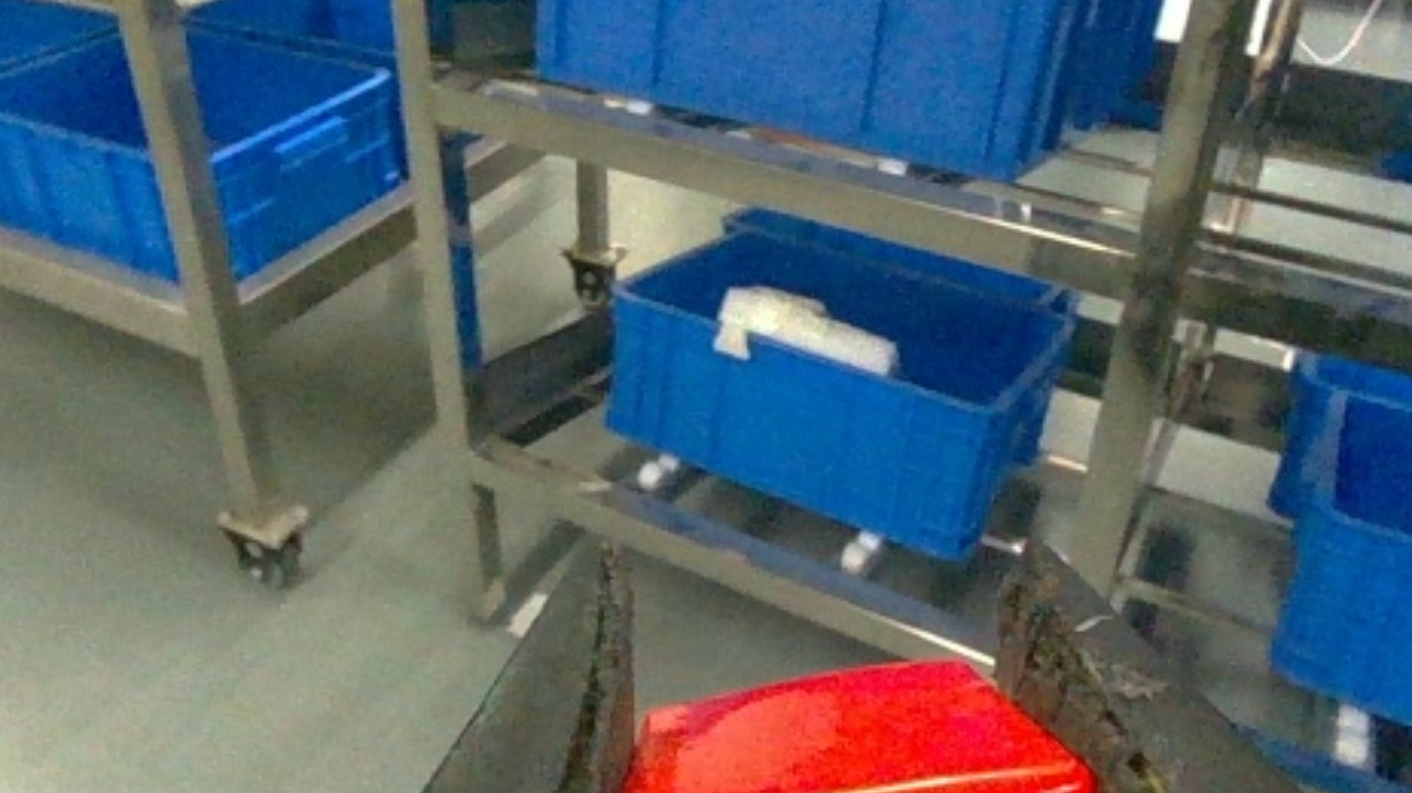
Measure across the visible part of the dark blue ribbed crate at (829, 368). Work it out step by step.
True span ≈ 45.7 cm
Endpoints: (616, 300), (1037, 435)
Span in the image = √((1037 − 616)² + (435 − 300)²) = 442 px
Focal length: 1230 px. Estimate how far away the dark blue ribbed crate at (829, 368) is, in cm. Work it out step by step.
Depth = focal length × true span / span in the image = 1230 × 45.7 / 442 = 127.2 cm
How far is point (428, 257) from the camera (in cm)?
121.2
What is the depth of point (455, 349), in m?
1.254
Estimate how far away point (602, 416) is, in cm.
155.8
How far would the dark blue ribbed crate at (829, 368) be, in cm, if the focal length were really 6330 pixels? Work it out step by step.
Depth = focal length × true span / span in the image = 6330 × 45.7 / 442 = 654.5 cm
